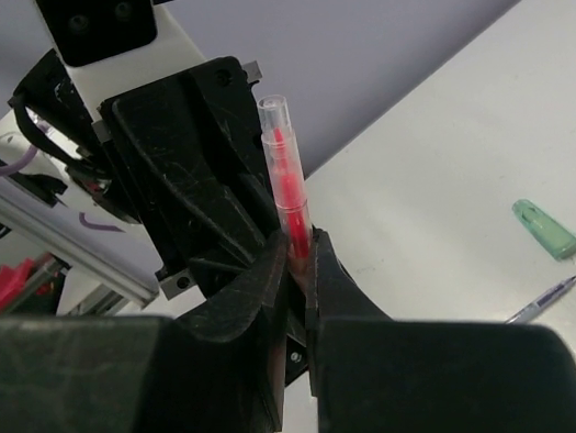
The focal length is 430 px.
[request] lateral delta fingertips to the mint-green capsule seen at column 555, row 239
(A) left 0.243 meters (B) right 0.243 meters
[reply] (B)
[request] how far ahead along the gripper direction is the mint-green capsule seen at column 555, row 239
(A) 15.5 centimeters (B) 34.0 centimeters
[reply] (A)
